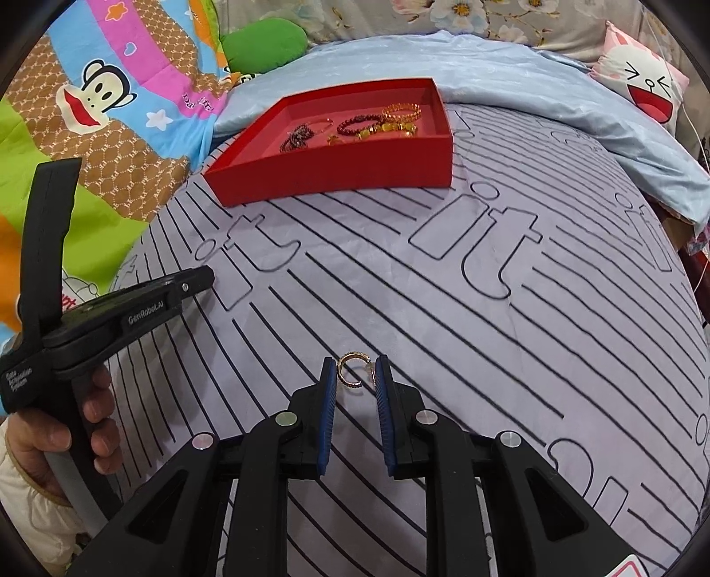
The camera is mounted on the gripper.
Question: Check if the spot at column 434, row 157 is closer to camera than the spot at column 301, row 509. (yes/no)
Answer: No.

Question: Check if the spot at column 523, row 349 is closer to camera than the spot at column 357, row 151. (yes/no)
Answer: Yes.

Question: Check if the spot at column 371, row 142 is closer to camera than the spot at column 430, row 437. (yes/no)
Answer: No.

